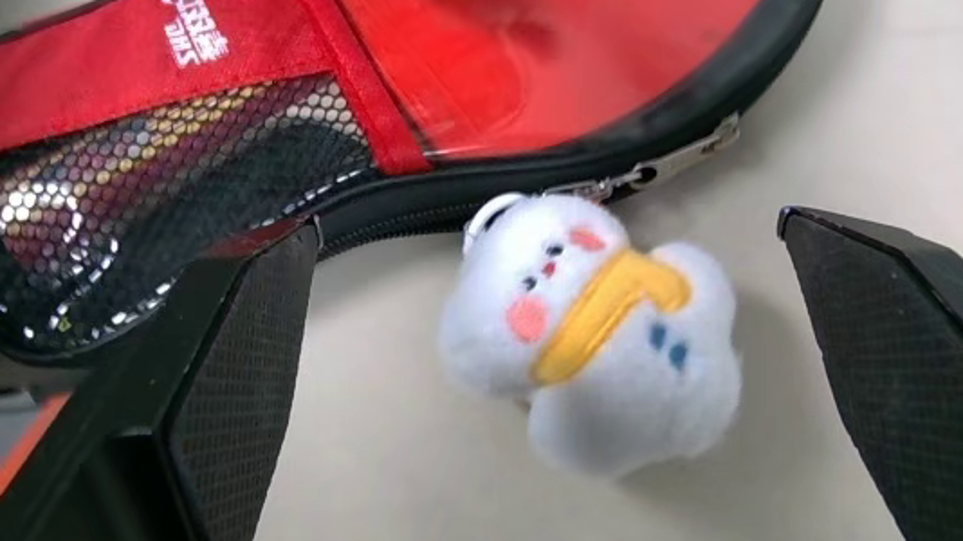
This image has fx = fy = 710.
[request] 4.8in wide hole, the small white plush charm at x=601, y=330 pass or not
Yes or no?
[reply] Yes.
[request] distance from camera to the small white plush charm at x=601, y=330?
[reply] 13.5cm.
